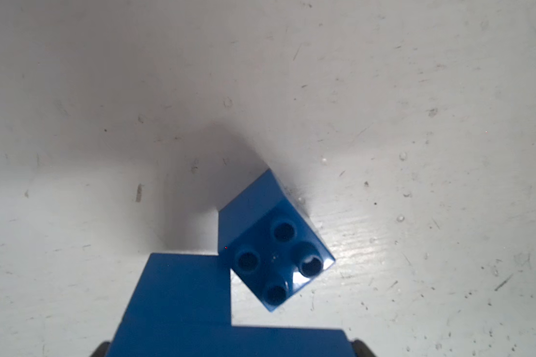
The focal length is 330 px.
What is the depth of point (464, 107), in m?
0.14
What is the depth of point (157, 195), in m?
0.15
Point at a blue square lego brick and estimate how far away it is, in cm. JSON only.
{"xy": [271, 247], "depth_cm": 11.6}
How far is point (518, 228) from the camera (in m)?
0.16
